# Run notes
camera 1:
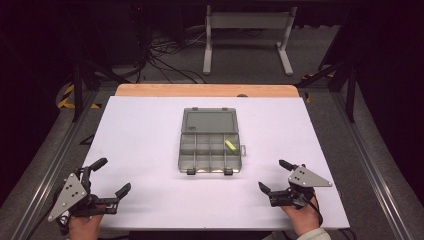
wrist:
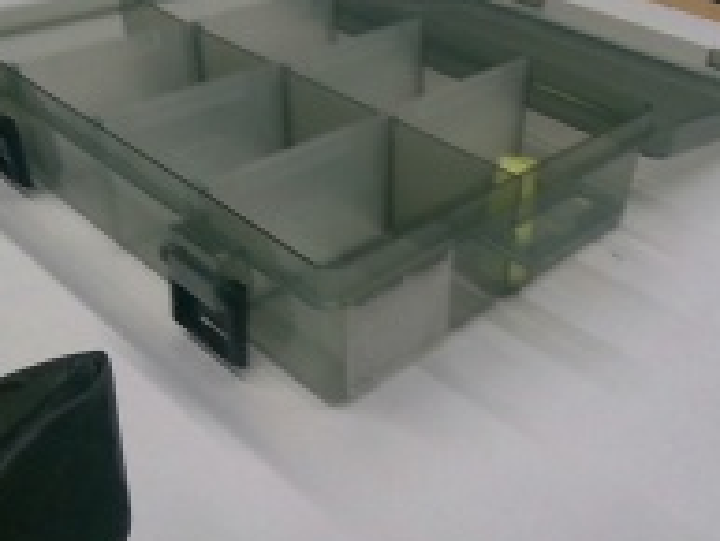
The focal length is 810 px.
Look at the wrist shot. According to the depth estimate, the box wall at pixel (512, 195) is 19.9 centimeters from the camera.
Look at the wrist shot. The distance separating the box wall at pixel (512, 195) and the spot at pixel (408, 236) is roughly 3.5 centimeters.
